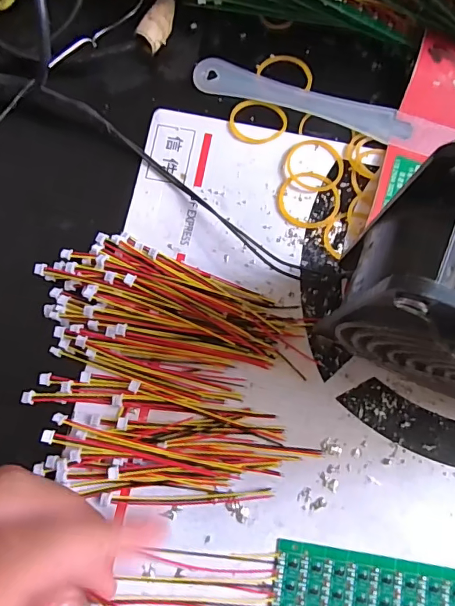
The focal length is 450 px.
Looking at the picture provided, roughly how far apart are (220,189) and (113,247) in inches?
2.42

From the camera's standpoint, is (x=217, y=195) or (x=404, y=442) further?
(x=217, y=195)

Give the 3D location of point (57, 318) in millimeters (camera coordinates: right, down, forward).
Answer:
(-77, 7, 209)

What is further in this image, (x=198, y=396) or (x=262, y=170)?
(x=262, y=170)

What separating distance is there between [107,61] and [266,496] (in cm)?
23.6

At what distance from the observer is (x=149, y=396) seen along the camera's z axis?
0.669 feet

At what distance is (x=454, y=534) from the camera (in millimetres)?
197

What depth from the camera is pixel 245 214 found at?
0.748 ft

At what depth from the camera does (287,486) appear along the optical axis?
200 millimetres

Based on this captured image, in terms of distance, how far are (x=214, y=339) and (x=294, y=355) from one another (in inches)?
1.52

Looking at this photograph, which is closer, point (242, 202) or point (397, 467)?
point (397, 467)

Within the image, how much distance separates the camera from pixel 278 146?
23.4 centimetres

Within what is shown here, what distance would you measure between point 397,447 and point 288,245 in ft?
0.35

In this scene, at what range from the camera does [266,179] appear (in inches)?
9.06

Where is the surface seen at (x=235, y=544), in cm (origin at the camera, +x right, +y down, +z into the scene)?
(0.4, 10.3, 19.5)

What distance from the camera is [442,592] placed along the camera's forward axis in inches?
7.46

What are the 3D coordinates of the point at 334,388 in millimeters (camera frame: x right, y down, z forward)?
(50, 40, 210)

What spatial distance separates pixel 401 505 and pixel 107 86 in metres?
0.26

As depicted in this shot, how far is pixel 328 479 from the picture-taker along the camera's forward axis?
20.0cm

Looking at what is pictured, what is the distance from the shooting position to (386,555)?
0.19m

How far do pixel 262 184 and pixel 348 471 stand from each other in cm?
14.3
